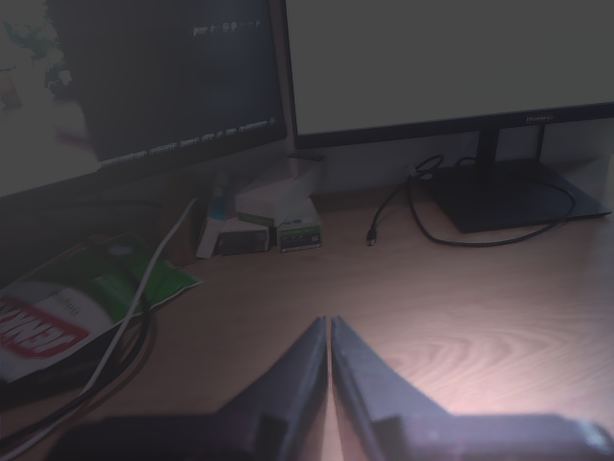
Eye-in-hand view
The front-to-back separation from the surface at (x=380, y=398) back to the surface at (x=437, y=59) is 35 cm.
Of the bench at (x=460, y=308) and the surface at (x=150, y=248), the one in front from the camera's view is the bench at (x=460, y=308).
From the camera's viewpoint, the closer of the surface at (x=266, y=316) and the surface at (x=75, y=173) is the surface at (x=75, y=173).
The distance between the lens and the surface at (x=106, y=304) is 39 cm.
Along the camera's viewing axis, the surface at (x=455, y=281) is 42 cm out.
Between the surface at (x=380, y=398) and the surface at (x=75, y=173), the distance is 33 cm.
